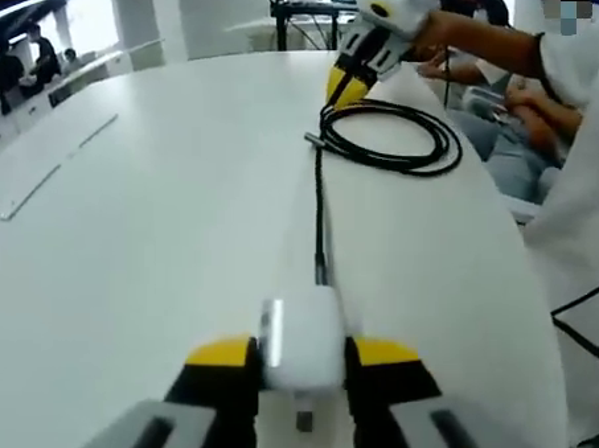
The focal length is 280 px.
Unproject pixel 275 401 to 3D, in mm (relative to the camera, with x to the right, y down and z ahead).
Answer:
(-11, 87, 116)

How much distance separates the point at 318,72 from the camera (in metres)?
0.497

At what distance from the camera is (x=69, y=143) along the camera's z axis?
0.366m

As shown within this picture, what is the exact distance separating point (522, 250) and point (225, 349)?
215 millimetres

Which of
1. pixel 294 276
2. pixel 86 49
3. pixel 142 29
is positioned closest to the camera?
pixel 294 276

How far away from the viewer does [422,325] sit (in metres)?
0.138

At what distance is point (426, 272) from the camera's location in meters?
0.163

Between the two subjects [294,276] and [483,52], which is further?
[483,52]

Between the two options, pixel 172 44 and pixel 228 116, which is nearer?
pixel 228 116

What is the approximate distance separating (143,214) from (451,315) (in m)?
0.246

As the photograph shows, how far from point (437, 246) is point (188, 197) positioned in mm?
203

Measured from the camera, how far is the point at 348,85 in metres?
0.305

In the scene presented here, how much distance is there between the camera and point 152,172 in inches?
10.36

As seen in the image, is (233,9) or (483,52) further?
(233,9)

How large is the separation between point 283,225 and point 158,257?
0.096 meters

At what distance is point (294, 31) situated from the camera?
193.1 cm

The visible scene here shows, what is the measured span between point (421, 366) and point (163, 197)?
0.236 meters

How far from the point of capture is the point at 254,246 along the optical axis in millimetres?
188

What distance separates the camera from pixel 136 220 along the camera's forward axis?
21.3 cm

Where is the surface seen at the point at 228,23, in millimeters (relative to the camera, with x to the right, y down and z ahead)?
(-1290, -3603, 3946)

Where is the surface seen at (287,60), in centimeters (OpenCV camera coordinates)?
(-2.8, -39.8, 59.4)

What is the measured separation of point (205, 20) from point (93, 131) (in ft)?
17.099

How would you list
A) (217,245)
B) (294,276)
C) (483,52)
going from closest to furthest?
(294,276), (217,245), (483,52)
